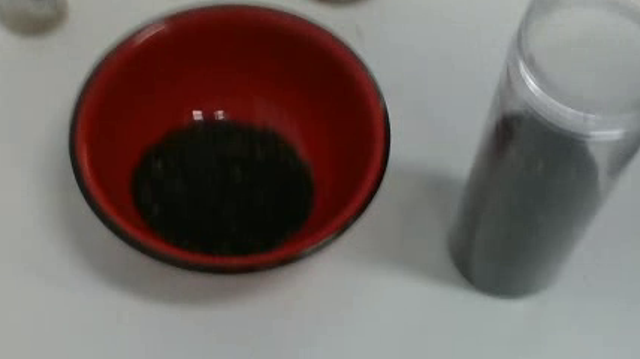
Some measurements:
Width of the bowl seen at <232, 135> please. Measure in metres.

Around 0.155 metres, I'd say.

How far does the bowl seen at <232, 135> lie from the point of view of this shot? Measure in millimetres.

503 millimetres.

